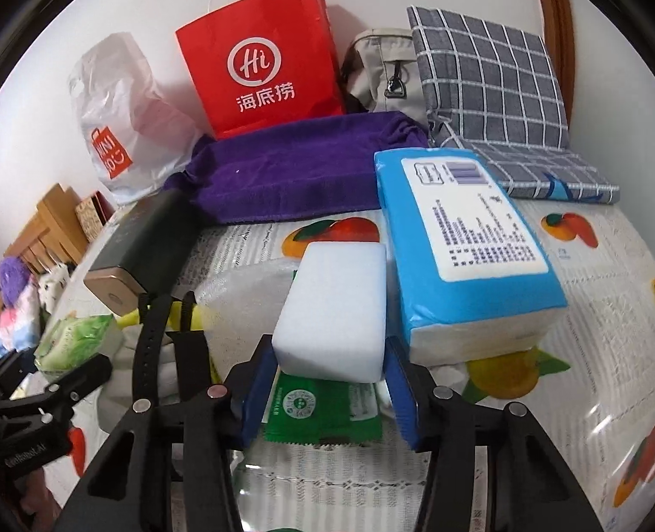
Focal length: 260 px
Estimate the distance between the camera and the surface at <243, 90>. Give it in metres.

~0.332 meters

The surface at <325, 173> from the surface at <143, 111>, distance (metres)?

~0.327 meters

What's the distance to the surface at <538, 275> from the camera position (metres)?

~0.097 meters

Between the surface at <329, 287> and the surface at <373, 78>, which is at greater depth?

The surface at <373, 78>

How much depth separates the surface at <325, 173> from the surface at <359, 113> (metres)?

~0.060 meters

Range to the surface at <143, 111> (metres)?

~0.290 meters

